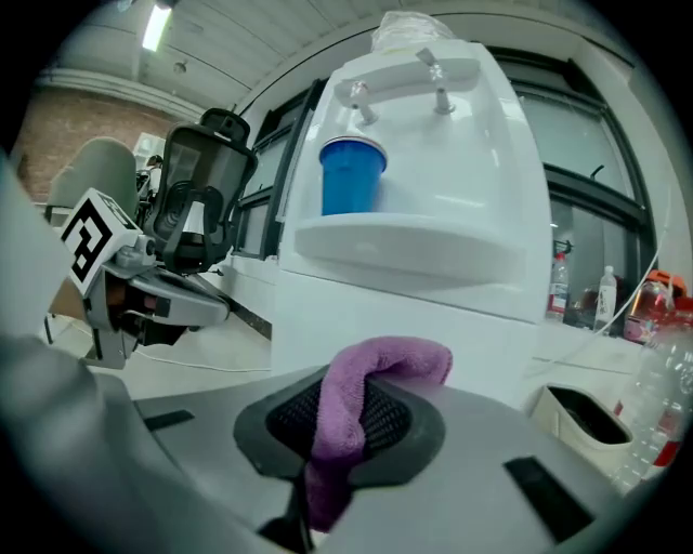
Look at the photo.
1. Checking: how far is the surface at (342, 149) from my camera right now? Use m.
0.123 metres
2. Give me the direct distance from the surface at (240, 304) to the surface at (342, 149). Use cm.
107.7 centimetres
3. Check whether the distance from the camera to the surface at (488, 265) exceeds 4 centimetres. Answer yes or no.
yes
